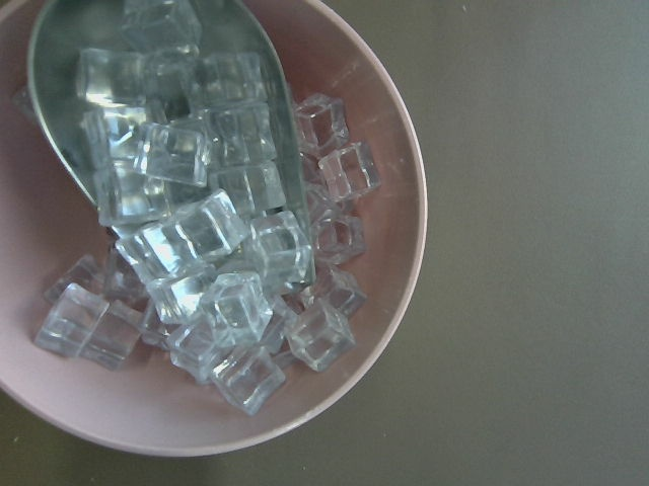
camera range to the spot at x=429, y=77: 11 inches
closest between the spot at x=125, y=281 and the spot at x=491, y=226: the spot at x=125, y=281
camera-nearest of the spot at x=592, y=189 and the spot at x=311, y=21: the spot at x=311, y=21
